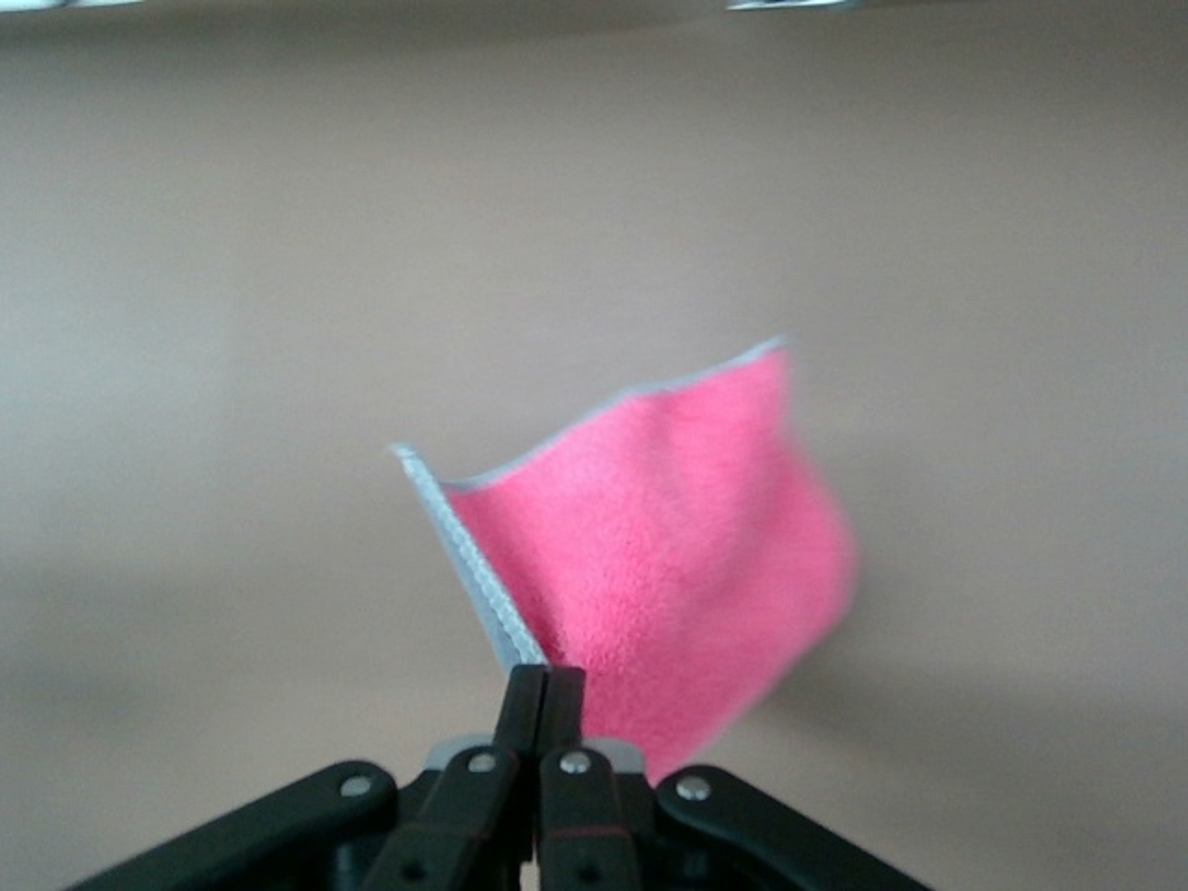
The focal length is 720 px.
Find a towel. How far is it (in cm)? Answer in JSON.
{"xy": [665, 548], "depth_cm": 21.5}
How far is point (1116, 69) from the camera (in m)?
0.447
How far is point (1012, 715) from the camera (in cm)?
43.3
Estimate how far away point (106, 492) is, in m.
0.600
